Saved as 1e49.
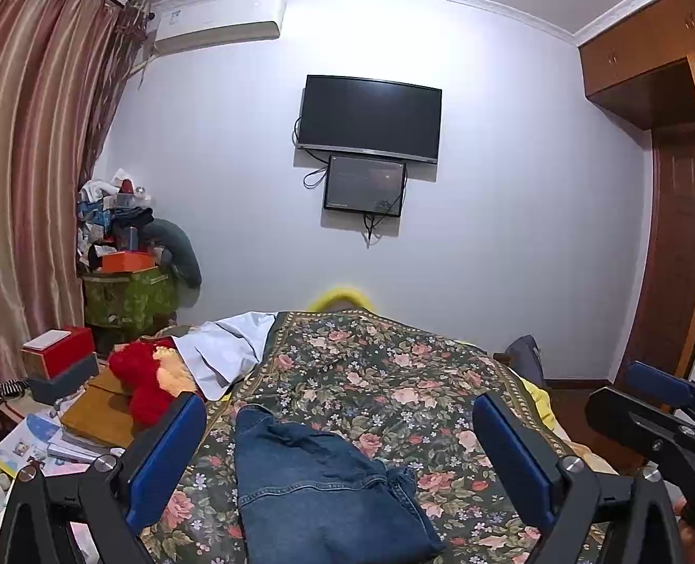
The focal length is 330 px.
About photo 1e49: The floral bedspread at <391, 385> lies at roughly 0.7 m from the camera.
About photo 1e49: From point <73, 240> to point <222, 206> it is 0.9 m.
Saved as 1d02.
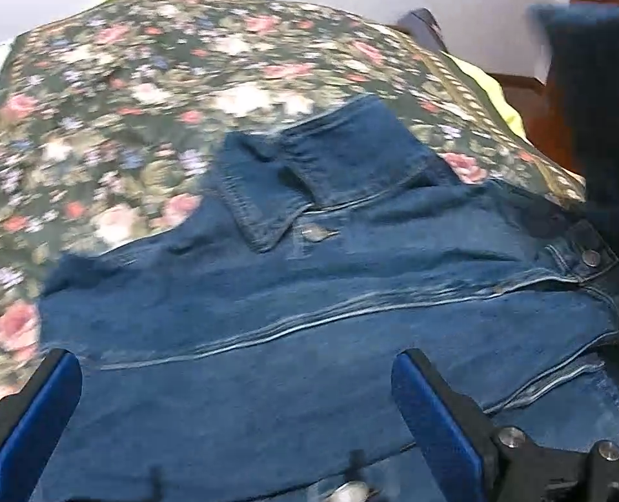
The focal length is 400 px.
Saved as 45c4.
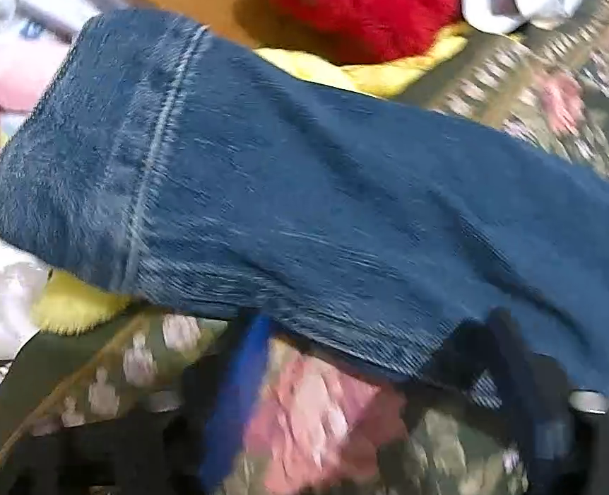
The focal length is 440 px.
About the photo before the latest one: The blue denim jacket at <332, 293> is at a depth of 0.3 m.
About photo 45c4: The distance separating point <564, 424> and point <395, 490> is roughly 0.1 m.
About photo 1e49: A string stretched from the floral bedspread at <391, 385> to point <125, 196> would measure 1.6 m.
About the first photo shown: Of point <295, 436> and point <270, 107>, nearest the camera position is point <295, 436>.
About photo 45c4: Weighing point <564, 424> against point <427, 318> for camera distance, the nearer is point <564, 424>.
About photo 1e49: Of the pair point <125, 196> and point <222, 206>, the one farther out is point <222, 206>.
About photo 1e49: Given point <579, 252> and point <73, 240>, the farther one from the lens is point <579, 252>.
